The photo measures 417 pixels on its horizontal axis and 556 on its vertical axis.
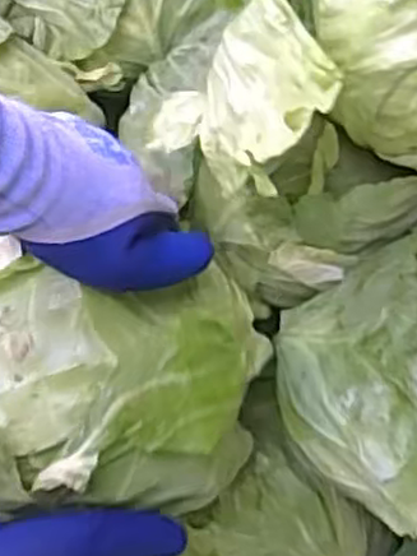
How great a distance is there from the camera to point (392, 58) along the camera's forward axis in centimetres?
40.8

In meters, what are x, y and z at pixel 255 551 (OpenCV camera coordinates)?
(0.029, 0.174, 0.582)

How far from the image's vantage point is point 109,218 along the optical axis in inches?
15.49

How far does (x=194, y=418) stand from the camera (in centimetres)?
43.3

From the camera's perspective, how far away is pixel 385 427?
1.502ft

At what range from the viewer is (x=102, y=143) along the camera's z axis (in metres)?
0.42

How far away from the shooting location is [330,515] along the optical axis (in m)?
0.56

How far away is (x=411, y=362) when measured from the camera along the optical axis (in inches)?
17.97

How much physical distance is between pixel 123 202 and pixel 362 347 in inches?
6.11

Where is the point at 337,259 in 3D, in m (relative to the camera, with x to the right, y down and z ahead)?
(0.074, -0.012, 0.505)

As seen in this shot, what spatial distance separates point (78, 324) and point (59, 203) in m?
0.08

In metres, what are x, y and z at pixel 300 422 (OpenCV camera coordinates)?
(0.050, 0.079, 0.493)

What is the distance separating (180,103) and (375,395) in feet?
0.62

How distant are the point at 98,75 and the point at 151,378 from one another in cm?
21.0

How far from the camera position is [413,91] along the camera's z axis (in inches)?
16.37

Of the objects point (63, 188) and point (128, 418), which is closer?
point (63, 188)

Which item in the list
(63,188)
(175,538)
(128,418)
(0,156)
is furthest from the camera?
(175,538)

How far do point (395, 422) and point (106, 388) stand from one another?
0.15m

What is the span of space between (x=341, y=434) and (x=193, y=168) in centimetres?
17.2

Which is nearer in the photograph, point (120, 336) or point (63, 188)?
point (63, 188)

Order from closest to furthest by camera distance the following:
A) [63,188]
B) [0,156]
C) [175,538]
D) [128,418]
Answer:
[0,156] < [63,188] < [128,418] < [175,538]

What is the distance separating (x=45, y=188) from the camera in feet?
1.19
